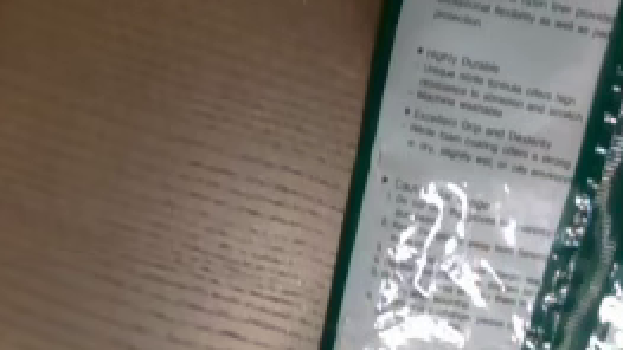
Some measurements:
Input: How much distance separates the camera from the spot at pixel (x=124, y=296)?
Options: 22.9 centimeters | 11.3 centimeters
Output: 22.9 centimeters
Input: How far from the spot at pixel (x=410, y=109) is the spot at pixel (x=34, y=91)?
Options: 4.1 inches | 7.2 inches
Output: 4.1 inches
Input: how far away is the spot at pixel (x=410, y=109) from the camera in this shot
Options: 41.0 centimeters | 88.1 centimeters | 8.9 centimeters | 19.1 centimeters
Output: 19.1 centimeters
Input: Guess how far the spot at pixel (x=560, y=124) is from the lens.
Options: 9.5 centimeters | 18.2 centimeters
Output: 18.2 centimeters
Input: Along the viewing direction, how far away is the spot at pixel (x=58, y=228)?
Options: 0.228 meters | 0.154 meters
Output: 0.228 meters
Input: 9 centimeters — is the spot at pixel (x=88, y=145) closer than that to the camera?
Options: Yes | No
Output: No
